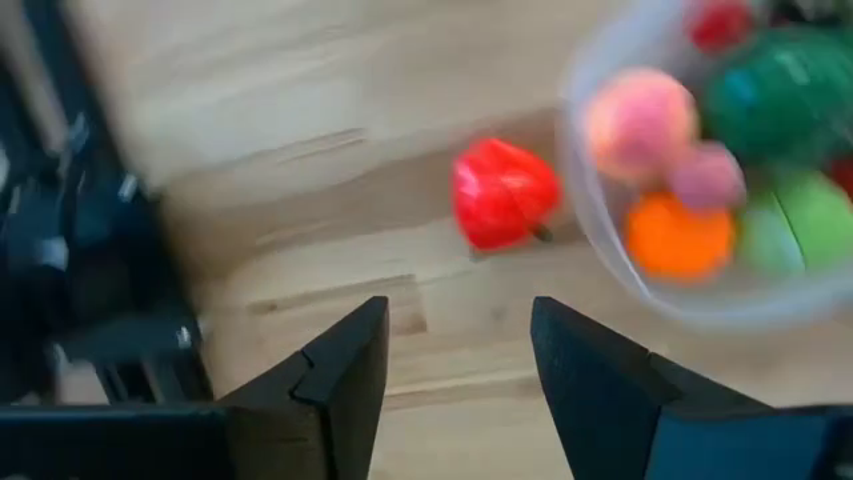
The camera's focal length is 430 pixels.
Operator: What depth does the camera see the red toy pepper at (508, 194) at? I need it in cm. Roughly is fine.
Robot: ~22 cm
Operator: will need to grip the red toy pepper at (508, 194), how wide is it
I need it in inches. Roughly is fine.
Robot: ~2 in
